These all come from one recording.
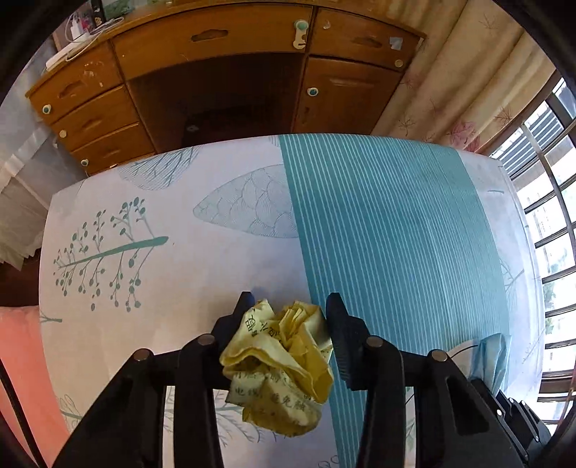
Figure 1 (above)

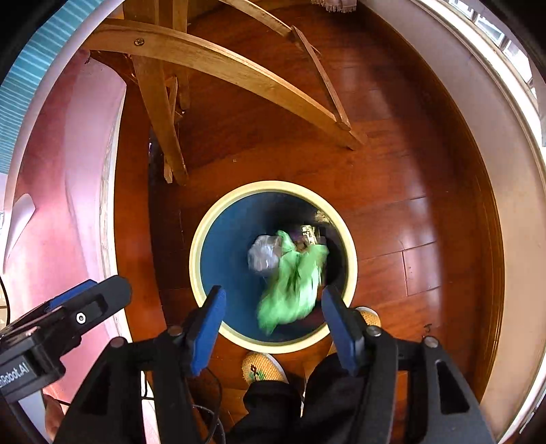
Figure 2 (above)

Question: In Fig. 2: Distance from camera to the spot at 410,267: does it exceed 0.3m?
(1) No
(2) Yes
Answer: 2

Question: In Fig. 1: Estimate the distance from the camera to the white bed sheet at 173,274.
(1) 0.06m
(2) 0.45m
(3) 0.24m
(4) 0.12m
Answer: 4

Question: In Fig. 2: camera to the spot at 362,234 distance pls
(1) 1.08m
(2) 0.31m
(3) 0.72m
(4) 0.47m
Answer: 4

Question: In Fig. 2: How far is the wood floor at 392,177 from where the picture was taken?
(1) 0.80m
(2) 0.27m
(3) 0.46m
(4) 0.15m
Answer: 3

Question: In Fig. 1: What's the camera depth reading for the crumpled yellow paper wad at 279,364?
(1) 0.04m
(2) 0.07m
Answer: 2

